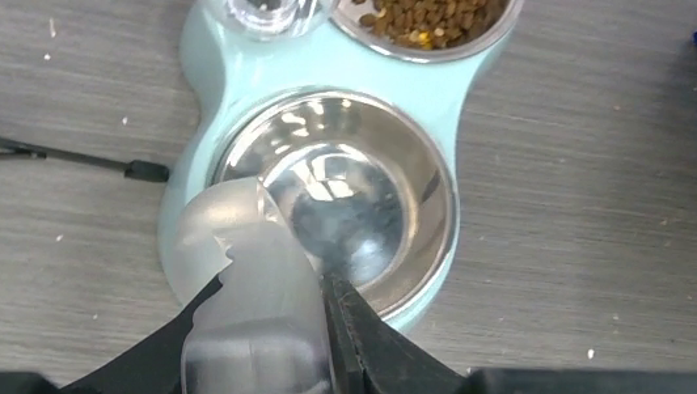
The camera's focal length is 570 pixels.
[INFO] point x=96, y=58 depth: 30.8 cm
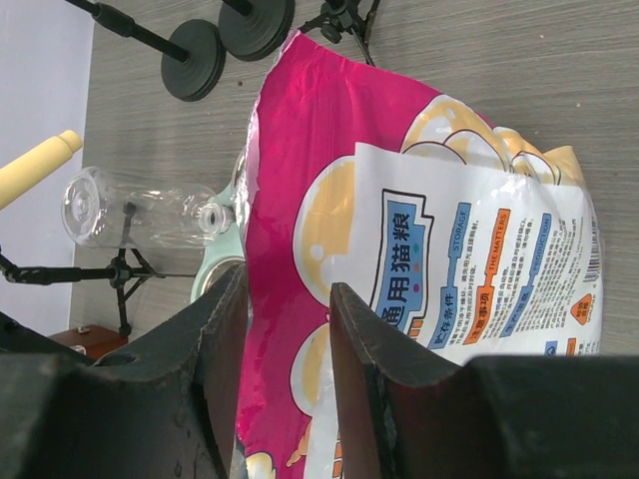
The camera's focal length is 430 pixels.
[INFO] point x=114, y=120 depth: 67.8 cm
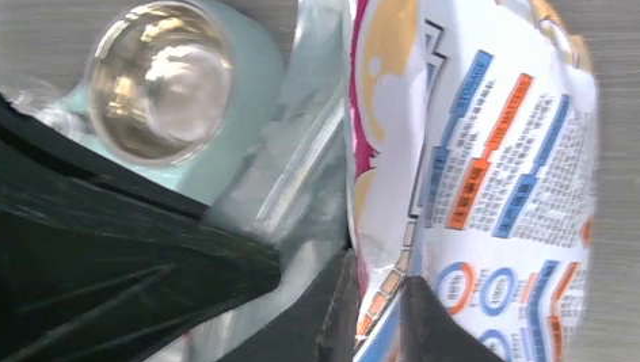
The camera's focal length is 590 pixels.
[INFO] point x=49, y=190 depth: 13.1 cm
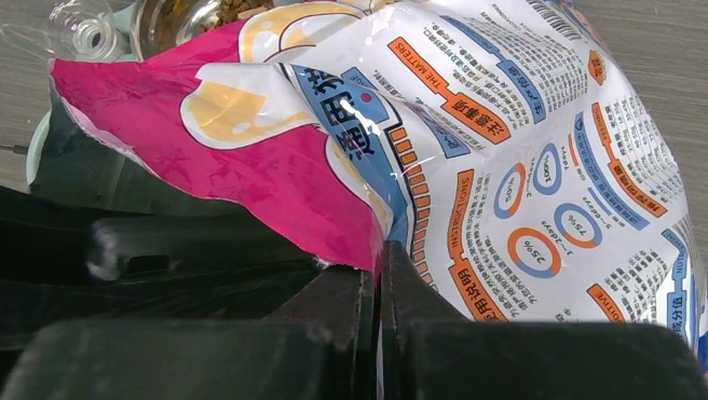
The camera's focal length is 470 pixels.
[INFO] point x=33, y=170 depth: 42.9 cm
